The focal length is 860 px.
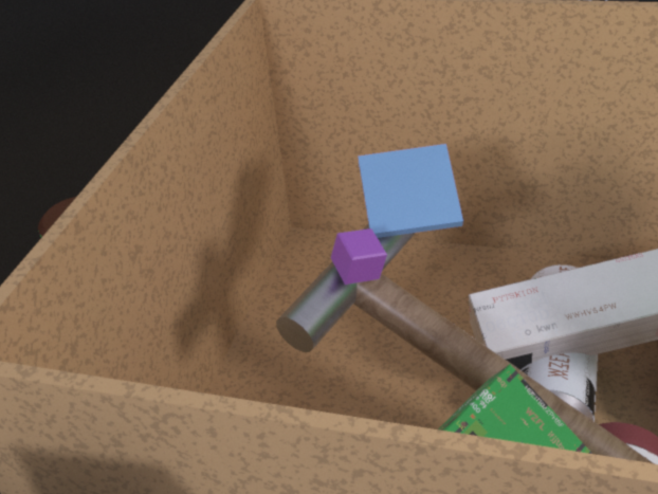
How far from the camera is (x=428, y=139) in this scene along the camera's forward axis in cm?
68.6

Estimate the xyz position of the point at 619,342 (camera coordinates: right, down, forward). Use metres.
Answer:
(0.189, 0.062, 0.560)

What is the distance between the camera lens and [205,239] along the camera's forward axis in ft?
1.967

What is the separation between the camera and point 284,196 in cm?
75.5

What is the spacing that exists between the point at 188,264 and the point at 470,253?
0.866 ft

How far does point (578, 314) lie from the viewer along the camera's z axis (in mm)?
546

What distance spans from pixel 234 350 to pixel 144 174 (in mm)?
203

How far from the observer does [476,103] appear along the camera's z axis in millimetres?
656

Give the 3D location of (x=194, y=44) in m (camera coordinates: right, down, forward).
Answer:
(-0.161, -0.241, 1.030)

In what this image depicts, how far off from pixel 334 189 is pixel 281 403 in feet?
0.687

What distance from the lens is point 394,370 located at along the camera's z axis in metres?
0.631

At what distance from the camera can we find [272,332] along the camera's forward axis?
674 millimetres

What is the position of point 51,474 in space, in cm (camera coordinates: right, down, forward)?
(-12.5, 10.3, 38.8)

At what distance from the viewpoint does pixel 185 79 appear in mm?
549

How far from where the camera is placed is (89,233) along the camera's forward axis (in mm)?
452
